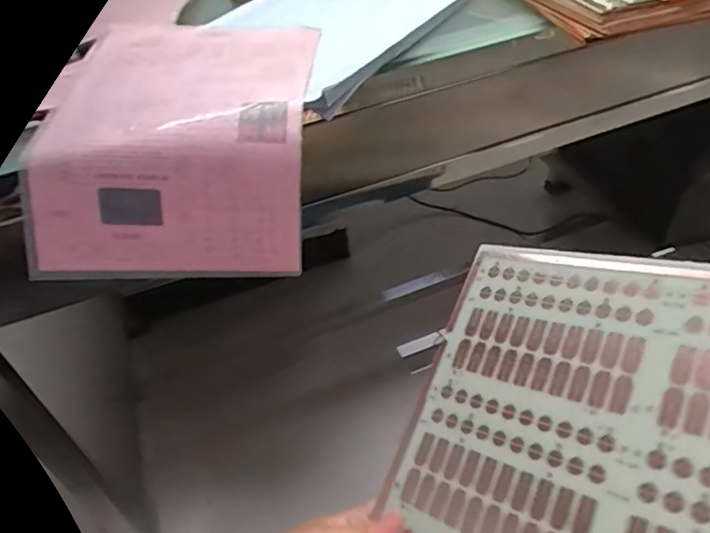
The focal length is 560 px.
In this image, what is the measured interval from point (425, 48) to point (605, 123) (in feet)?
0.931

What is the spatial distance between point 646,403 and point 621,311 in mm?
55

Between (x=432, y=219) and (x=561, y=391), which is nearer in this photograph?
(x=561, y=391)

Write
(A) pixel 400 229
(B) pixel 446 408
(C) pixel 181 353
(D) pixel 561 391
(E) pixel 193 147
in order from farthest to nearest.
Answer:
(A) pixel 400 229 > (C) pixel 181 353 > (E) pixel 193 147 > (B) pixel 446 408 > (D) pixel 561 391

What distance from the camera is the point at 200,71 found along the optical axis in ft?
1.610

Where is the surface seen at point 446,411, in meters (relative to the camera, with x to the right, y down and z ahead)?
(0.059, 0.094, 0.365)

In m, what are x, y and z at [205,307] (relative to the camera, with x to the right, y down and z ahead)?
(-0.346, 0.096, 1.312)

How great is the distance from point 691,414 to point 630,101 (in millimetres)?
493

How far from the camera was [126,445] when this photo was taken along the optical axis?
1.053m

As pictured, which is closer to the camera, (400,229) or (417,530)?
(417,530)

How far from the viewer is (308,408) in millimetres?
1127

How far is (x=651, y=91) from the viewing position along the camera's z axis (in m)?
0.662

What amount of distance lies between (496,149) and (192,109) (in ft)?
1.175

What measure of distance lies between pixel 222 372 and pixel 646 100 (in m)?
0.826

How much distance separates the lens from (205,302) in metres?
1.304

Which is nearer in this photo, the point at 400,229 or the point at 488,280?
the point at 488,280

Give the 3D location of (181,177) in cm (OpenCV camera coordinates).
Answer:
(-13.9, -7.1, 45.3)

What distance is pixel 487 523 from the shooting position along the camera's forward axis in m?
0.315

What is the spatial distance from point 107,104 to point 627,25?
0.450 m

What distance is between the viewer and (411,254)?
161.3cm

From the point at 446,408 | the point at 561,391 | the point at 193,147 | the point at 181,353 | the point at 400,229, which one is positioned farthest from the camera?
the point at 400,229

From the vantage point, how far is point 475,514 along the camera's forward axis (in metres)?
0.322

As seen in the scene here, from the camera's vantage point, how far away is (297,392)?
44.09 inches
